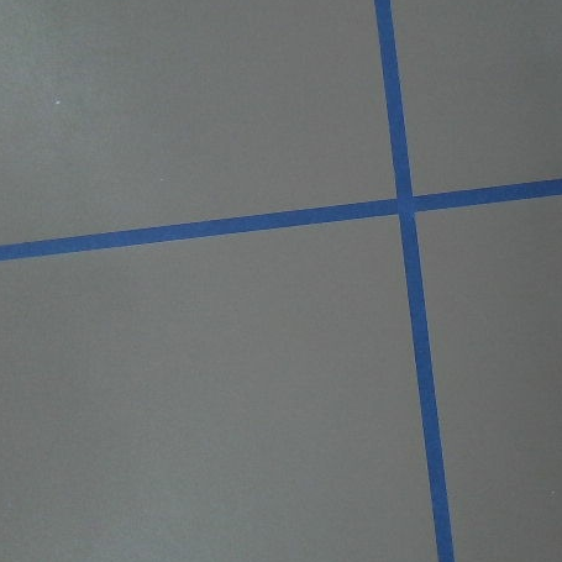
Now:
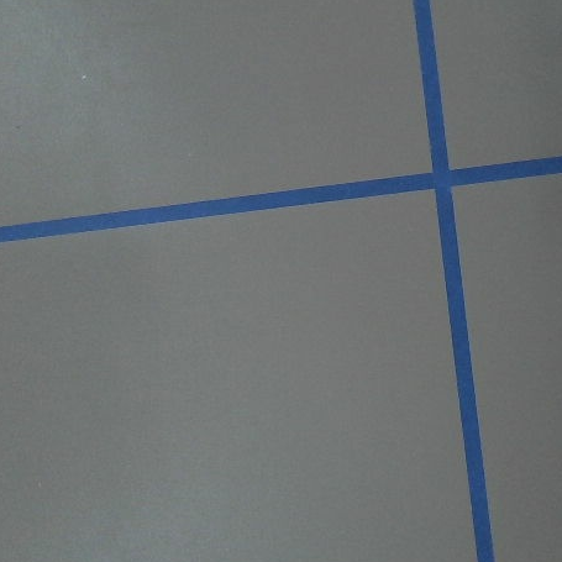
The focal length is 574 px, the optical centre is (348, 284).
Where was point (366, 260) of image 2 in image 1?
[332, 282]
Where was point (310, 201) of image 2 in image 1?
[279, 226]
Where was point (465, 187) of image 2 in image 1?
[427, 212]
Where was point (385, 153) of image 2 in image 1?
[352, 180]
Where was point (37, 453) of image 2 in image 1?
[9, 472]
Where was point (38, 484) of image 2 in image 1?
[10, 503]
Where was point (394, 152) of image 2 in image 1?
[360, 179]
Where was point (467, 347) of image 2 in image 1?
[430, 367]
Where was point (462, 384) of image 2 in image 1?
[425, 403]
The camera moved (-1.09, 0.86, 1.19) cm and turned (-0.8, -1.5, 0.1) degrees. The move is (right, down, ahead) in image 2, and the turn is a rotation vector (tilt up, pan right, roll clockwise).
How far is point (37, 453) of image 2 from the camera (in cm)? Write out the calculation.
In image 1: (9, 472)
Lens distortion: small
With the camera's turn undone = (9, 472) rotated by (0.8, 1.5, -0.1) degrees = (31, 461)
Disparity in y = 461 - 453 = 8 px, too small to triangulate
Estimated depth ~ 36.9 cm
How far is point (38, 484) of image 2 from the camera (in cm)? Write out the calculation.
In image 1: (10, 503)
Lens distortion: small
With the camera's turn undone = (10, 503) rotated by (0.8, 1.5, -0.1) degrees = (32, 491)
Disparity in y = 491 - 484 = 7 px, too small to triangulate
Estimated depth ~ 36.9 cm
